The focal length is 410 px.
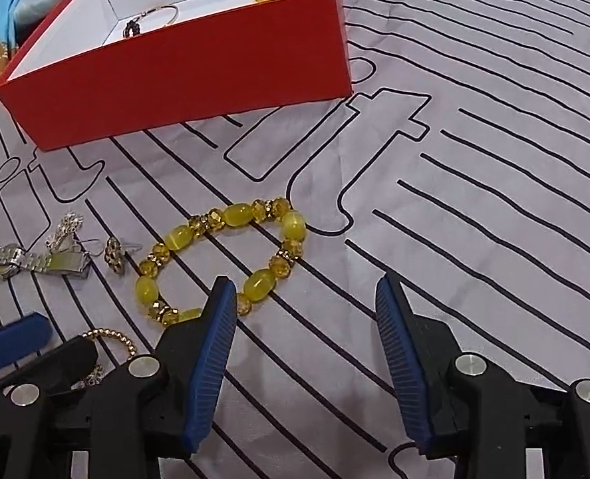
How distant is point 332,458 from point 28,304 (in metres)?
0.179

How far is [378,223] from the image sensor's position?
17.5 cm

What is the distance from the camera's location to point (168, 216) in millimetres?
203

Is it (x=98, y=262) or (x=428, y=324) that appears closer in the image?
(x=428, y=324)

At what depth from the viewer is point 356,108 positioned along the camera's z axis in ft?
0.686

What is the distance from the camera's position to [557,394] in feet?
0.234

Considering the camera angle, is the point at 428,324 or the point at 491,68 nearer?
the point at 428,324

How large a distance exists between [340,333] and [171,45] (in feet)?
0.513

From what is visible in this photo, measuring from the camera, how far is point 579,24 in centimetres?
20.4

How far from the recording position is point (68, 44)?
280 mm

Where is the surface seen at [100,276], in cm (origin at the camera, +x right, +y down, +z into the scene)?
(-10.0, 2.1, 19.6)

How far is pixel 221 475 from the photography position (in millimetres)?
138

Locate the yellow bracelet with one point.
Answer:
(225, 258)

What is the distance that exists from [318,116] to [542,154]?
0.118 meters

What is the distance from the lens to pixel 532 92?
187mm

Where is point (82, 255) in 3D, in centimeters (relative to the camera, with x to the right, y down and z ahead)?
(-10.9, 1.1, 19.3)

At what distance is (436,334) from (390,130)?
0.130 m

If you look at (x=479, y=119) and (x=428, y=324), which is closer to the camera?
(x=428, y=324)
